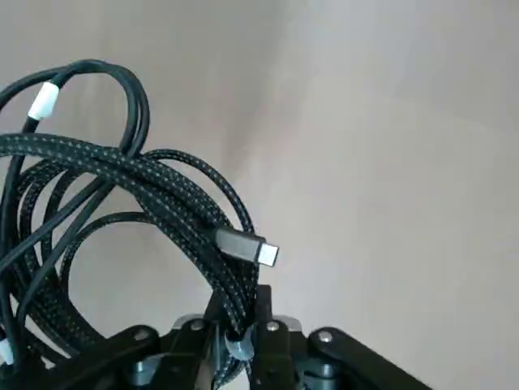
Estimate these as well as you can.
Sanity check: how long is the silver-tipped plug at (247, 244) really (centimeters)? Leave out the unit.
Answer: 2.5
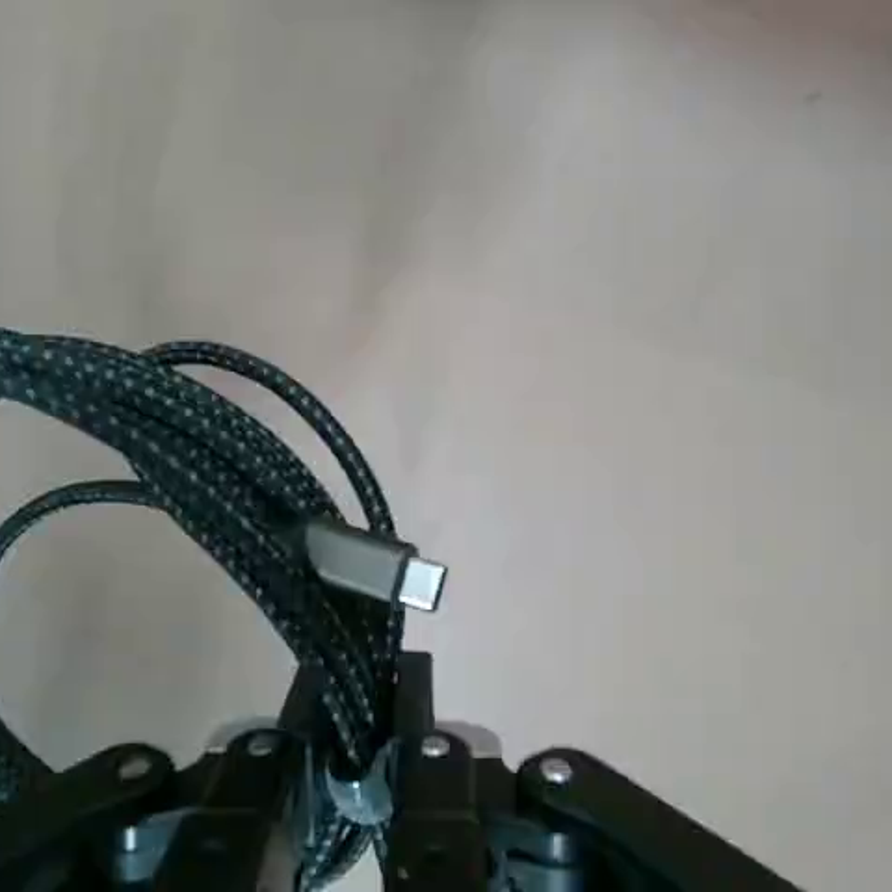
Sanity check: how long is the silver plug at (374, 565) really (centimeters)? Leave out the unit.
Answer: 2.5
